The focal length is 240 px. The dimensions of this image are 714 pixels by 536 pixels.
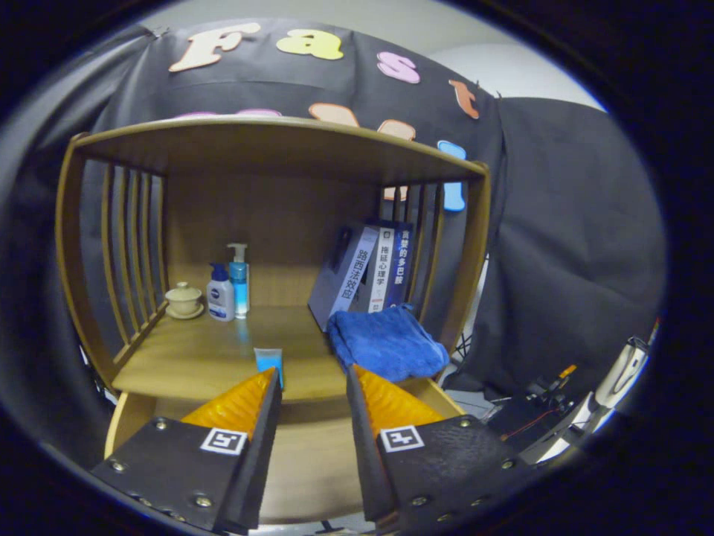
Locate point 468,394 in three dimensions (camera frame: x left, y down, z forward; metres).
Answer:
(-0.680, 0.803, 1.107)

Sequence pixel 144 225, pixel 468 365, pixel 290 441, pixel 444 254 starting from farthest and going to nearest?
1. pixel 468 365
2. pixel 444 254
3. pixel 144 225
4. pixel 290 441

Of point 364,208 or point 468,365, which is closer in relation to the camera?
point 364,208

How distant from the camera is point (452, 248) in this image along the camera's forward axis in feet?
2.858

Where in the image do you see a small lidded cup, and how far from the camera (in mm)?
(184, 299), 402 mm

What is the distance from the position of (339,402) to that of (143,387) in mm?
355

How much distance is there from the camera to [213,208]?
47.2cm

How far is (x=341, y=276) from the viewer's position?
470mm

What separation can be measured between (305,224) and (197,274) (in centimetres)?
29.7

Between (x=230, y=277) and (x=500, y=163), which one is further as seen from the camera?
(x=500, y=163)

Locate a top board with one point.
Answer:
(281, 141)

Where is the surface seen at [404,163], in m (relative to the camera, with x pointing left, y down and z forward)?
(-0.081, -0.186, 0.344)

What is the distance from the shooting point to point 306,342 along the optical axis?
0.428 meters

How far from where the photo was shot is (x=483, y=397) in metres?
1.062

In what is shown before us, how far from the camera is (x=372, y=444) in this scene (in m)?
0.064

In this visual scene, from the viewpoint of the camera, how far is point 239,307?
0.480 meters

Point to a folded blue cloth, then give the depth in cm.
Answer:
[389,342], 35.8 cm

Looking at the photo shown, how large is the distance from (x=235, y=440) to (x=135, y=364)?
1.212 ft

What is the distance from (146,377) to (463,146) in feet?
3.934

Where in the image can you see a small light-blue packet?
(268, 359)

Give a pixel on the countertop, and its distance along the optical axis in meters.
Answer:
[192, 357], 0.305 meters

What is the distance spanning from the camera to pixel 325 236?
590 mm
